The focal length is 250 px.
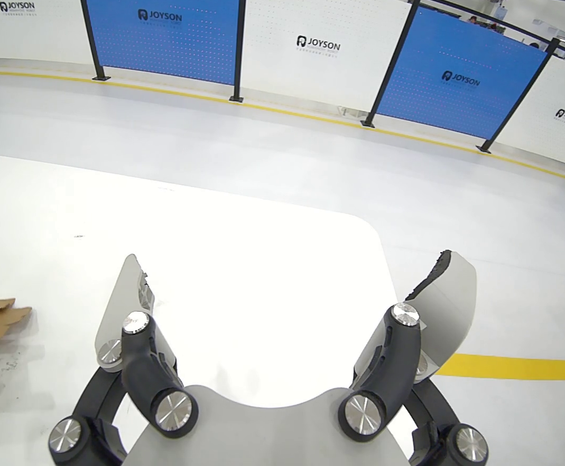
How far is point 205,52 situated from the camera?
2278 millimetres

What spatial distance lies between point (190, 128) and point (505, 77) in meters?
2.963

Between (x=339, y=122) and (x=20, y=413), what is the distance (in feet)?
9.070

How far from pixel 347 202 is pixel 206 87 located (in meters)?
1.878

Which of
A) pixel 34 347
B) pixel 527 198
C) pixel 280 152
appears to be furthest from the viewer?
pixel 527 198

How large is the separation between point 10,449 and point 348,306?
1.109 feet

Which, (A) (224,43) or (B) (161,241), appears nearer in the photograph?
(B) (161,241)

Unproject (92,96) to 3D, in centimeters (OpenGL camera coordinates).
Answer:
(-159.9, 113.4, -203.6)

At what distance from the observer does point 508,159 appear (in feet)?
9.154

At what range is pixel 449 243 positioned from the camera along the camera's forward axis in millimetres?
1538

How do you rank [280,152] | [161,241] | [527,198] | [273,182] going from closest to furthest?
[161,241] → [273,182] → [280,152] → [527,198]

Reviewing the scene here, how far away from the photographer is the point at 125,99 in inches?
82.17

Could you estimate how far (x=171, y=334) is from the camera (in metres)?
0.259

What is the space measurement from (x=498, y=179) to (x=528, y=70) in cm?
108.9

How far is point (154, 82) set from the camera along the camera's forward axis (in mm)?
2423

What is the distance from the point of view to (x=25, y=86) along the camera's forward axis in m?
1.998

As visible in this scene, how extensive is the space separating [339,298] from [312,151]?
1.835 metres

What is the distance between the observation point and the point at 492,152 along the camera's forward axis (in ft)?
9.337

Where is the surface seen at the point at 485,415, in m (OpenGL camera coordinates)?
(0.786, -0.709, -0.914)

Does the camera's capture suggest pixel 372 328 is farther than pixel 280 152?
No

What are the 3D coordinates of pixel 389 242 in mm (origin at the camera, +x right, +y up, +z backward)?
(580, -62, -1440)

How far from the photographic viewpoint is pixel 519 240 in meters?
1.722

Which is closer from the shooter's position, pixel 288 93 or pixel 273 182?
pixel 273 182
